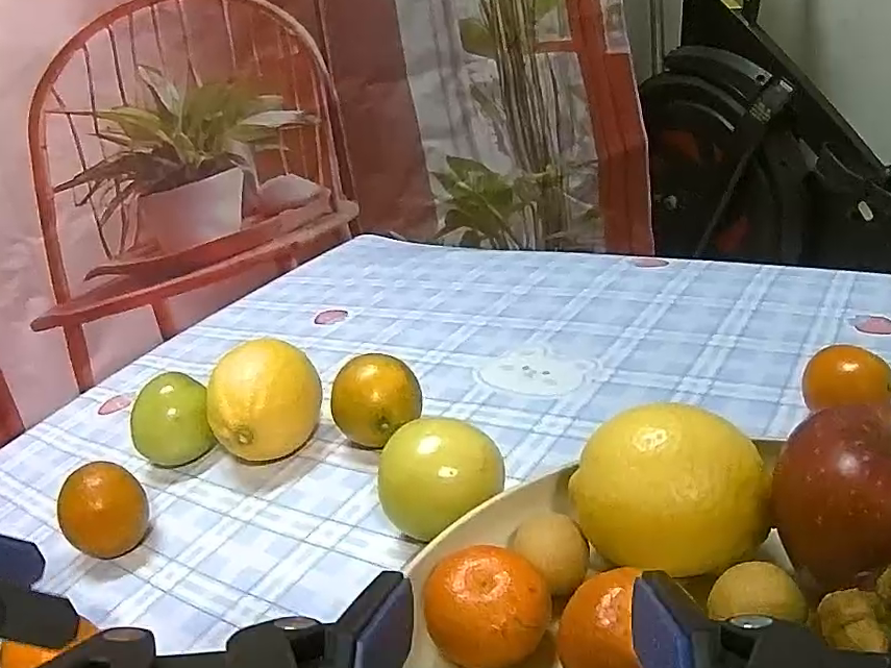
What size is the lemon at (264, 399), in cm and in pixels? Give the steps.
Actual size ≈ 5.6 cm
Edge pixels: (264, 339), (264, 461)
Size in pixels = 461 - 339 = 122 px
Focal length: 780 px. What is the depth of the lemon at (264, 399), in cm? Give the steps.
Distance = focal length · actual size / size in pixels = 780 · 5.6 / 122 = 35.8 cm
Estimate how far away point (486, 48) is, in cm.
103.0
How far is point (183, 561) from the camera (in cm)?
29.0
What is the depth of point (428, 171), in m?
1.054
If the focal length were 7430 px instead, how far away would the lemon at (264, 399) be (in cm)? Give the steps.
Distance = focal length · actual size / size in pixels = 7430 · 5.6 / 122 = 341.0 cm
